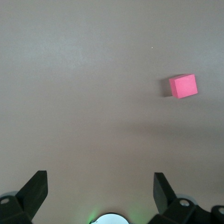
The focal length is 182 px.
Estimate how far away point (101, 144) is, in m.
0.66
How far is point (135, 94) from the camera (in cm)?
60.8
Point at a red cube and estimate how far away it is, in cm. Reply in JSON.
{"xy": [183, 86], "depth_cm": 53.7}
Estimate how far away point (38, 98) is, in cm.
62.5
